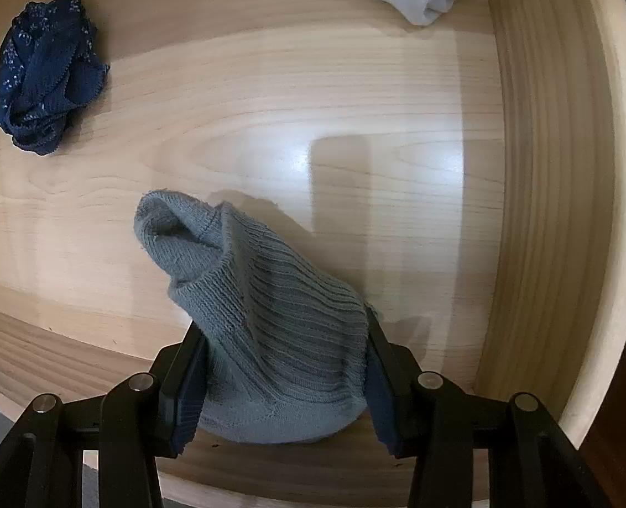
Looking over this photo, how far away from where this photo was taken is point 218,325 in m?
0.09

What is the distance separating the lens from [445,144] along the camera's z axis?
0.404 ft

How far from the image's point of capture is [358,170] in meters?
0.13

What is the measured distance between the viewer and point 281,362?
0.10 meters

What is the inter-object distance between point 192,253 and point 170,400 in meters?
0.04

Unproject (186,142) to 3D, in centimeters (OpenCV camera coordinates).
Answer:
(-5.5, -4.8, 13.5)

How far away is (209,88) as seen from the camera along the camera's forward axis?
0.423 feet

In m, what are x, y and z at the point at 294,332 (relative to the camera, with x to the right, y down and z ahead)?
(-0.005, 0.023, 0.099)

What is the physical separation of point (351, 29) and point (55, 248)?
193 mm

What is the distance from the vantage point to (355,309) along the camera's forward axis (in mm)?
108

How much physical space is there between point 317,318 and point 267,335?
0.02 metres

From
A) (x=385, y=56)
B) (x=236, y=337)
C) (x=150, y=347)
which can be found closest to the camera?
(x=236, y=337)

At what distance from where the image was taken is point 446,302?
0.448 feet

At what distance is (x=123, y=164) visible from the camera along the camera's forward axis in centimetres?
14.1

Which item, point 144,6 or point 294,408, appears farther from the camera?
point 144,6

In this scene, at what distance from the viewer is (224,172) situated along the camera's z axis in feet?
0.45

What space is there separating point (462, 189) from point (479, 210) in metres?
0.01

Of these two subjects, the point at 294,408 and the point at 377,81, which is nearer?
the point at 294,408

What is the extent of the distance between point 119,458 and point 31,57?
17.6cm

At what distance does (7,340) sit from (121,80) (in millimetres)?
180

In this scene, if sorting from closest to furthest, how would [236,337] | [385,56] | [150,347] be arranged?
1. [236,337]
2. [385,56]
3. [150,347]

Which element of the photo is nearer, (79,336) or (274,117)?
(274,117)

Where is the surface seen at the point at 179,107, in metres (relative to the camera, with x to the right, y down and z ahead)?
(-0.058, -0.064, 0.132)
